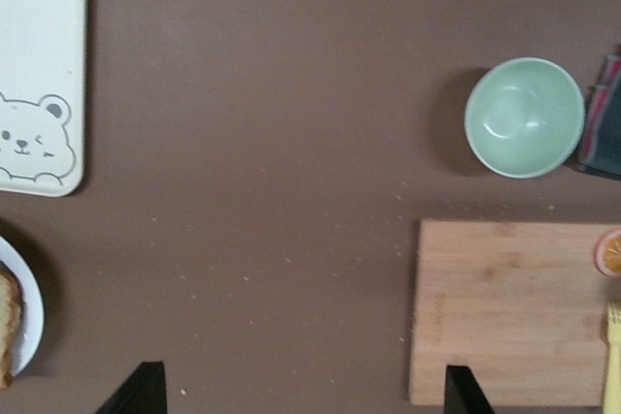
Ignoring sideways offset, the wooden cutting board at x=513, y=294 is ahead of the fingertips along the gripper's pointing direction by 38 cm.
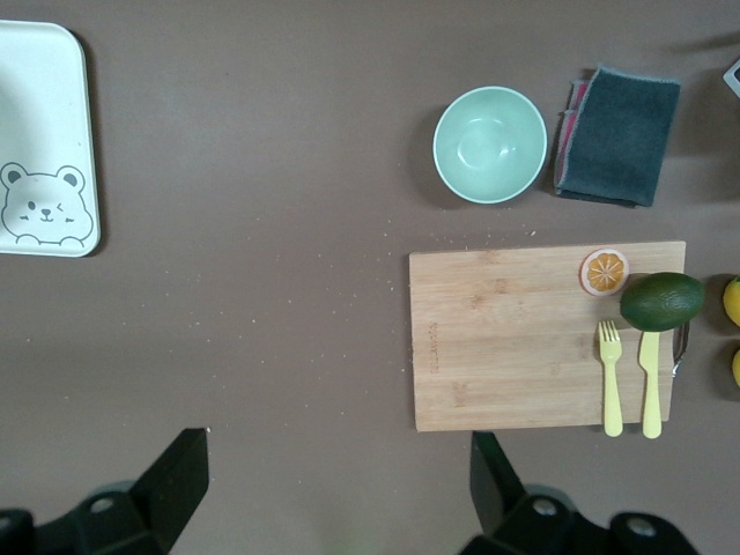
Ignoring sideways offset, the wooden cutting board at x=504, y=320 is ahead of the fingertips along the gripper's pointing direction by 38 cm.
